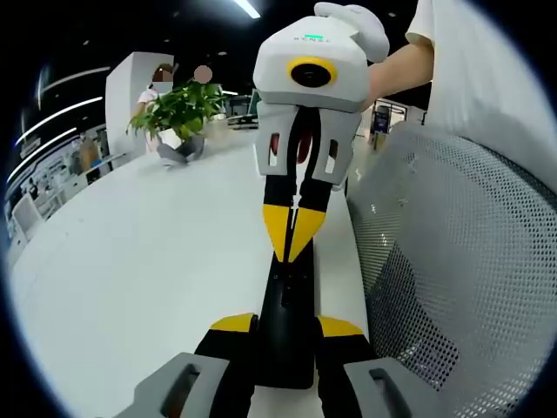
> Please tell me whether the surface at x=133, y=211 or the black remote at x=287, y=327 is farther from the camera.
The surface at x=133, y=211
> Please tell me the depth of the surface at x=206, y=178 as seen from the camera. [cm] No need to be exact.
About 38 centimetres
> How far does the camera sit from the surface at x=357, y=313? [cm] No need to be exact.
About 13 centimetres
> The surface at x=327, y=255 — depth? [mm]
About 188 millimetres
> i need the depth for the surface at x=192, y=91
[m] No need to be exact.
About 0.45 metres
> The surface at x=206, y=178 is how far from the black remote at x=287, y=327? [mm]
About 372 millimetres
